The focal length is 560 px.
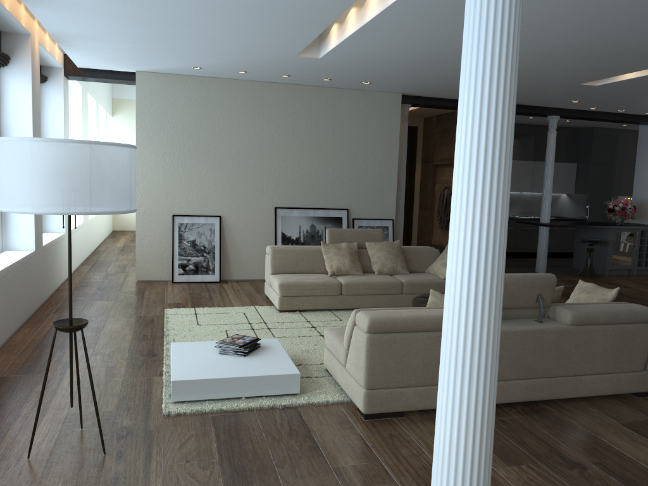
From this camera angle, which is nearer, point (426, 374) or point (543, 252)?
point (426, 374)

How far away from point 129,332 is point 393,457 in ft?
10.9

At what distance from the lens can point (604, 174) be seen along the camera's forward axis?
12849 mm

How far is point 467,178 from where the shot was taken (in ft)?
5.30

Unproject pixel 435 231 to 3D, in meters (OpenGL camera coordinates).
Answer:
(2.36, 0.25, -11.87)

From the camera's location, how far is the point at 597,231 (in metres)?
10.7

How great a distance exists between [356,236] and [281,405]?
150 inches

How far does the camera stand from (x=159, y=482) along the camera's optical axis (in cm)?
289

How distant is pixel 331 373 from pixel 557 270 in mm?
7915

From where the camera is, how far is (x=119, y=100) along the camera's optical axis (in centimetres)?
1473

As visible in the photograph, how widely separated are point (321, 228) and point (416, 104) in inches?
107

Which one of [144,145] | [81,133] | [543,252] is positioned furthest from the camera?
[543,252]

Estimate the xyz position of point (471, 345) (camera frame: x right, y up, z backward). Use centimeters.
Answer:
(43, -30, -165)

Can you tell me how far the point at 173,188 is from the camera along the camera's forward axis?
322 inches

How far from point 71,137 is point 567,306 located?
8.49 meters

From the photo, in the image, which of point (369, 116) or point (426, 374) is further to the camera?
point (369, 116)

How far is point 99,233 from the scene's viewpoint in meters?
12.2

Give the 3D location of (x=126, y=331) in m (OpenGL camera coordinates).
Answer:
(-1.98, -0.88, -5.61)

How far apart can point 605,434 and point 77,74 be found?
25.3 ft

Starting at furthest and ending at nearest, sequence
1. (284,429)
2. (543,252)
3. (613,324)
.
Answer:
(543,252) → (613,324) → (284,429)

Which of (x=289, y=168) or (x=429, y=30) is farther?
(x=289, y=168)

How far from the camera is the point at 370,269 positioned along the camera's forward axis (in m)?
7.33

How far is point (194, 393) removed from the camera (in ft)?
12.7
